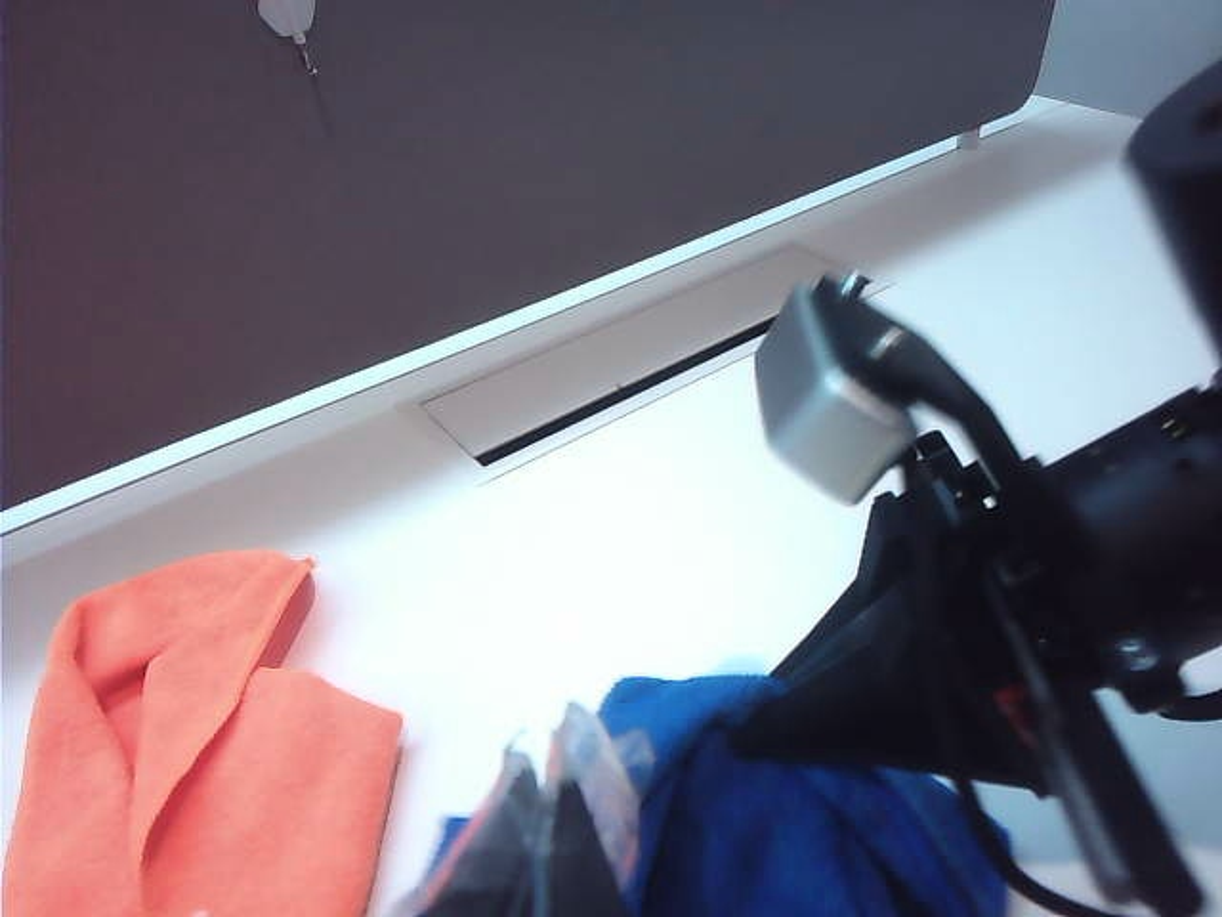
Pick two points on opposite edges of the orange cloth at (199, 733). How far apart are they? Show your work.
True size ≈ 16.5 cm
Edge pixels: (29, 733), (400, 733)
Size in the image = 400 − 29 = 371 px
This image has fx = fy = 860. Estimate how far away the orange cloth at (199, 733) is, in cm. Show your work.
Depth = focal length × true size / size in the image = 860 × 16.5 / 371 = 38.2 cm
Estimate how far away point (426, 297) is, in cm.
61.4
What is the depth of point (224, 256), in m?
0.515
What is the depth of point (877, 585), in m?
0.242
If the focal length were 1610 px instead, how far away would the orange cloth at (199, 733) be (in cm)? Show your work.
Depth = focal length × true size / size in the image = 1610 × 16.5 / 371 = 71.6 cm
